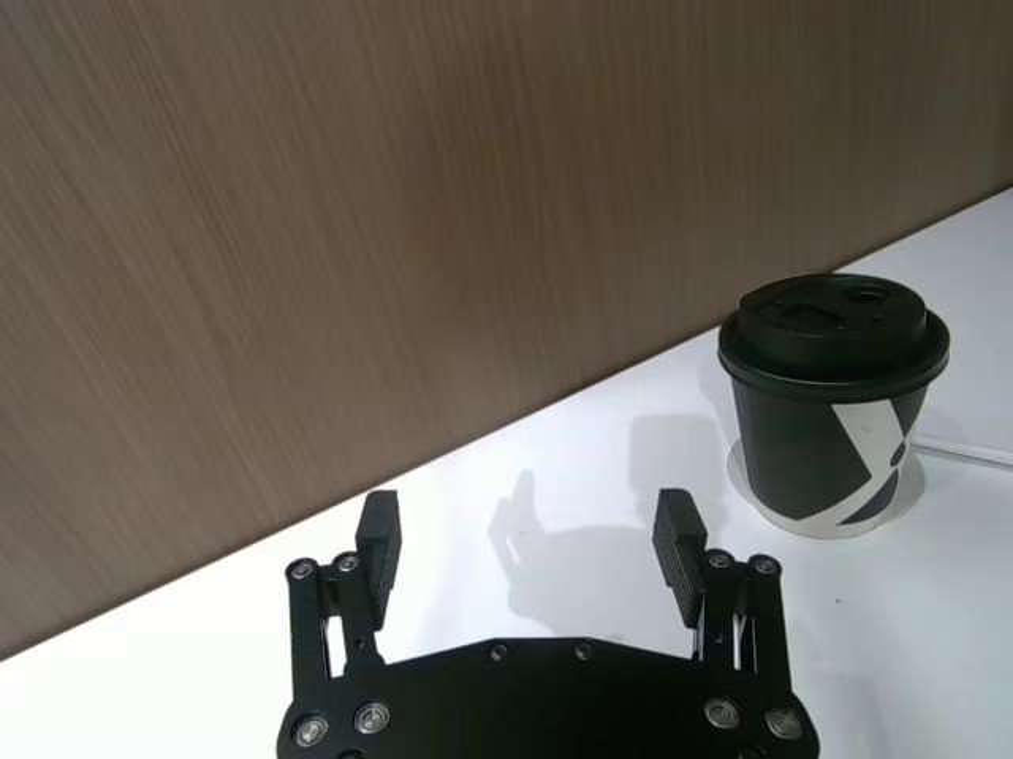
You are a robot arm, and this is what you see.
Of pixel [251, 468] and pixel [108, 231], pixel [108, 231] is higher.
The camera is 22.5 cm above the table.
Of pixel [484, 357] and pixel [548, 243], pixel [548, 243] is higher.
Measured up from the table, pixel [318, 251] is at 13.3 cm.
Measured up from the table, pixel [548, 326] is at 4.1 cm.
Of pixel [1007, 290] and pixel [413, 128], pixel [1007, 290] is lower.
